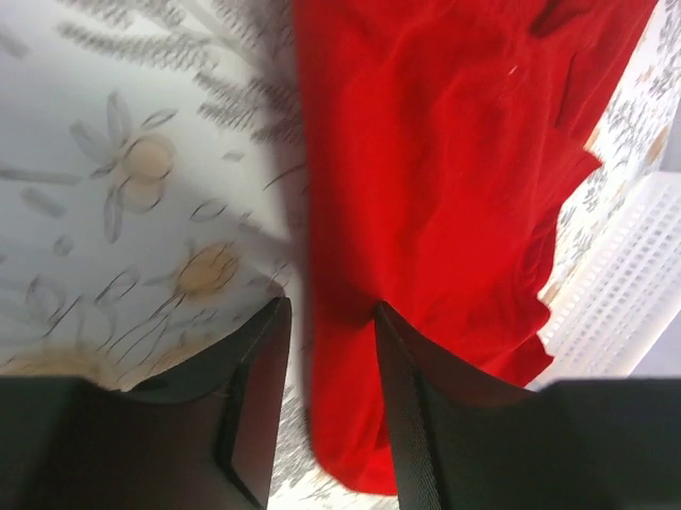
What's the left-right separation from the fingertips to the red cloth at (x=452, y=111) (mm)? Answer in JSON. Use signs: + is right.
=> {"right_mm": 45}
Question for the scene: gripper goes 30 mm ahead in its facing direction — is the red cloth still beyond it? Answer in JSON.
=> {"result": true}
